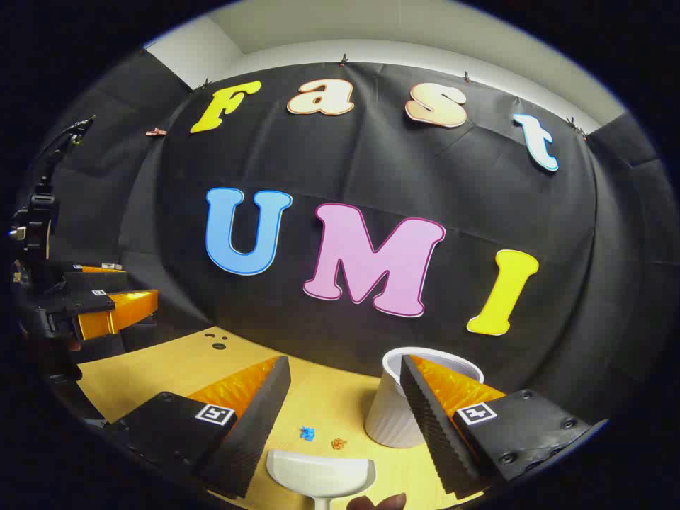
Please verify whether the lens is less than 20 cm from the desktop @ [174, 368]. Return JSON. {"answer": false}
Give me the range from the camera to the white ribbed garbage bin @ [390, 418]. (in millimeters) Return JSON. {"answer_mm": 307}
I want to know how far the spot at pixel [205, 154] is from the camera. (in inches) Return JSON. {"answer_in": 27.6}
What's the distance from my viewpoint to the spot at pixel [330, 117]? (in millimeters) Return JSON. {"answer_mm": 594}
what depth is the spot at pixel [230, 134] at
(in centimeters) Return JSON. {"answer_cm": 66.8}
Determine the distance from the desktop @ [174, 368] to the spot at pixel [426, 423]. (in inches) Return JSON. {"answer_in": 28.0}
